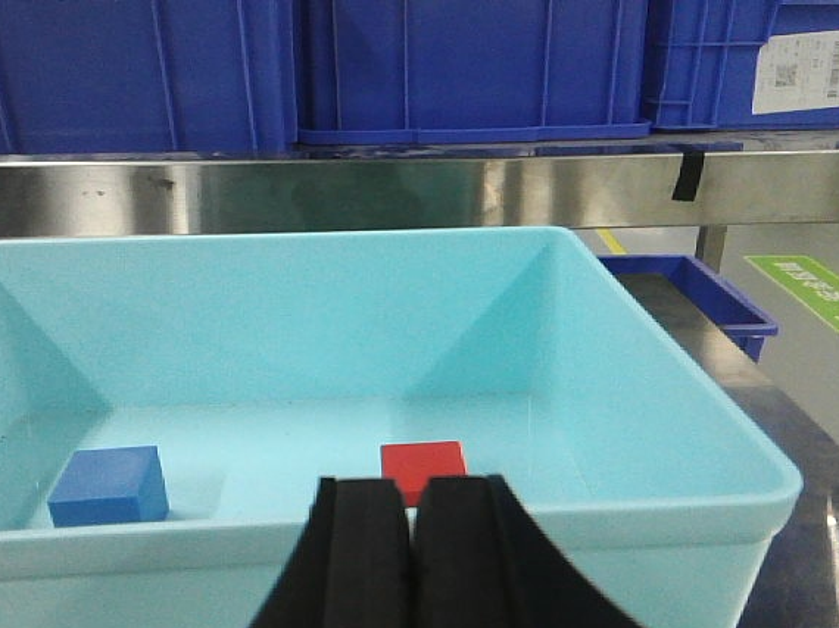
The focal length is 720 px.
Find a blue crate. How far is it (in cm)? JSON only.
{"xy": [395, 69], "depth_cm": 70.6}
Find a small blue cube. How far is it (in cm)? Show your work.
Location: (106, 486)
Edges: (54, 489), (164, 482)
Span in pixels = sqrt((164 - 54)^2 + (489 - 482)^2) = 110 px
Physical span: about 4.4 cm
Depth = focal length * physical span / span in pixels = 720 * 4.4 / 110 = 28.8 cm
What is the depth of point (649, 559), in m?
0.19
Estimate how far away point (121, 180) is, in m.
0.55
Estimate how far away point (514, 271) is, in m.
0.40
